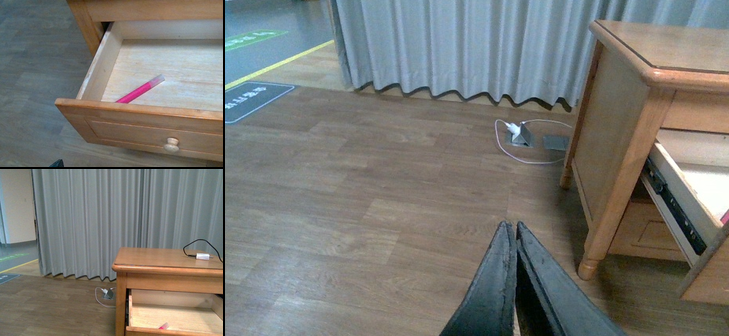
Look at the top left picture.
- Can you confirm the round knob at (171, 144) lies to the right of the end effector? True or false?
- true
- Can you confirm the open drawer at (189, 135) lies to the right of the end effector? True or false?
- true
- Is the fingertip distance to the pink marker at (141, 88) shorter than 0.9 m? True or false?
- true
